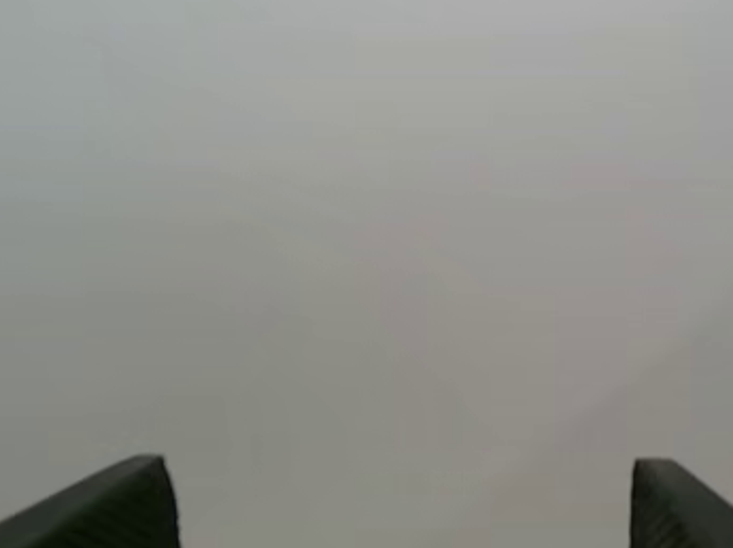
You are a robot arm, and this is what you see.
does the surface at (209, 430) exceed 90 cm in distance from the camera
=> no
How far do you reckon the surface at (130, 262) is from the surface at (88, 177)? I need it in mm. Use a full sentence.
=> In the real scene, the surface at (130, 262) and the surface at (88, 177) are separated by 39 mm, point to point.
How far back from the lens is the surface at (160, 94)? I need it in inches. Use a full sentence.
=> In camera coordinates, the surface at (160, 94) has a depth of 14.0 in.
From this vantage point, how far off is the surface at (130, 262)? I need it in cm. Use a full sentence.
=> The camera sees the surface at (130, 262) at a depth of 37.3 cm.
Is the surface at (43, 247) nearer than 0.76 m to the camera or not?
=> yes
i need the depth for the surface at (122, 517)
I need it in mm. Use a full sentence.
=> Seen from the camera, the surface at (122, 517) lies at a depth of 107 mm.
